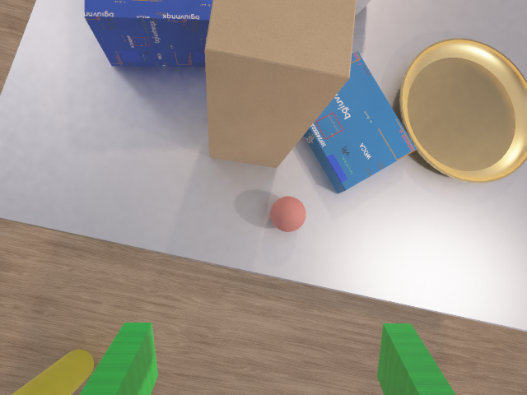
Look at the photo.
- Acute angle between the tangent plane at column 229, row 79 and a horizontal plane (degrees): 90°
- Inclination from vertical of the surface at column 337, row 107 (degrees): 90°
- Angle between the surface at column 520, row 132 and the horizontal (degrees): 31°
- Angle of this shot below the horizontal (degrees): 78°
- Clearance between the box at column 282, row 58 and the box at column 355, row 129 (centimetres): 0.3cm
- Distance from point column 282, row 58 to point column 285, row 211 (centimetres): 21.2cm
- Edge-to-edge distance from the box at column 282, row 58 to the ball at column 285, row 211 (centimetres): 4.0cm
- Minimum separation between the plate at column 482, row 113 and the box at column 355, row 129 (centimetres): 0.5cm
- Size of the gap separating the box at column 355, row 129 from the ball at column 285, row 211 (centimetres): 5.4cm
